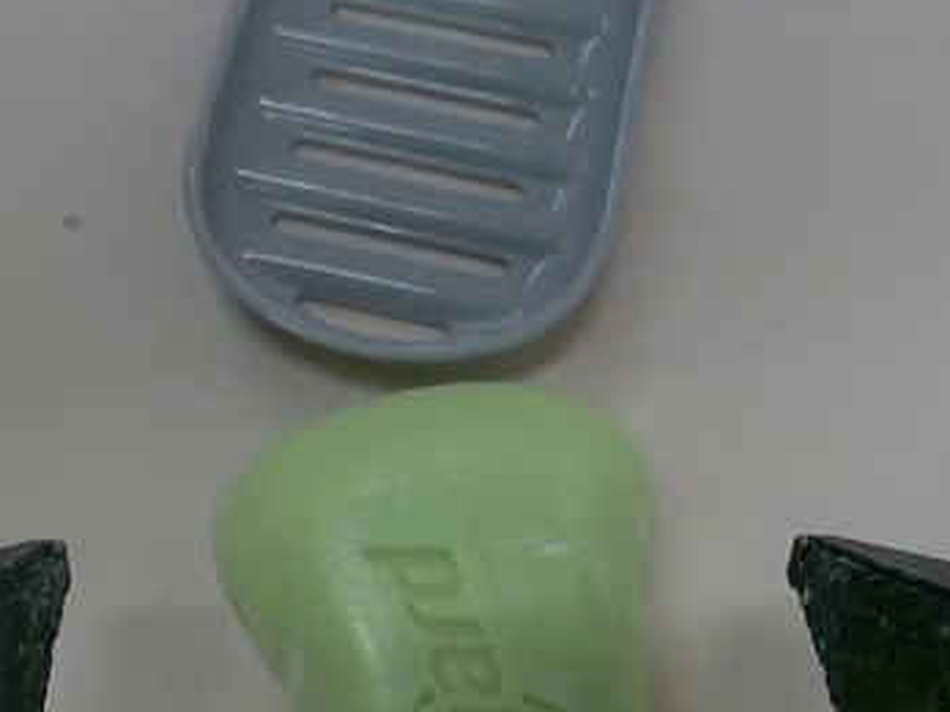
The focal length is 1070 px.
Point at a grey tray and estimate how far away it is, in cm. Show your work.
Location: (409, 160)
Opposite edges: (226, 45), (632, 119)
Size in the image = √((632 − 226)² + (119 − 45)²) = 413 px
Real size ≈ 5.6 cm
Distance from the camera = focal length × real size ÷ size in the image = 1070 × 5.6 ÷ 413 = 14.5 cm
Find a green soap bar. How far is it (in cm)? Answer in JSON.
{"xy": [431, 557], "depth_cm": 10.5}
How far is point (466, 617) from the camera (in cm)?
10.3
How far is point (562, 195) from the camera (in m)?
0.139
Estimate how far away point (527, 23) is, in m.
0.147
